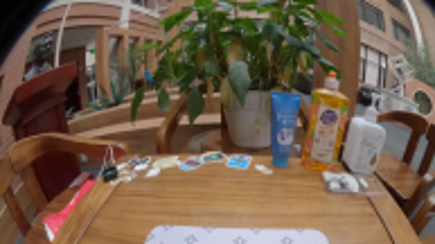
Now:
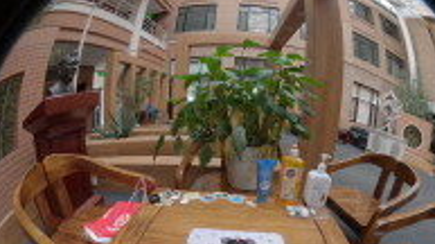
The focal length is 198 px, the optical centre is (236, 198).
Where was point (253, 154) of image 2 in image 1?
[261, 100]
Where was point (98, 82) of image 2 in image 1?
[91, 60]
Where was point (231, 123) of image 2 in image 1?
[227, 60]
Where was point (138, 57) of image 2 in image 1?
[130, 28]
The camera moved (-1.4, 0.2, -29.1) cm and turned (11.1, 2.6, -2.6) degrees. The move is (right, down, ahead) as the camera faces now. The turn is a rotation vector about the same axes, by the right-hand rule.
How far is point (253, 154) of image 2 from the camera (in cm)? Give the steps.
Same point in image 1: (261, 100)
Lens distortion: too large to triangulate
Depth by eye ≈ 106.5 cm
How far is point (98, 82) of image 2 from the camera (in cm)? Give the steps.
Same point in image 1: (91, 60)
Lens distortion: too large to triangulate
Depth by eye ≈ 463.3 cm
